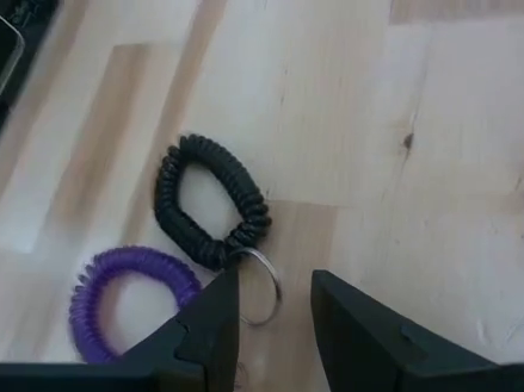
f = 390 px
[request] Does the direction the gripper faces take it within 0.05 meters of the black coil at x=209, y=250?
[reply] yes
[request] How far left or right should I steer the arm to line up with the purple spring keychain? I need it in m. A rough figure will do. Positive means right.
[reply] -0.05
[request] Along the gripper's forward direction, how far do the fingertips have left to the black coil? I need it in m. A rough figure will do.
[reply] 0.02
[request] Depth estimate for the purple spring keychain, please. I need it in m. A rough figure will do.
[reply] 0.14
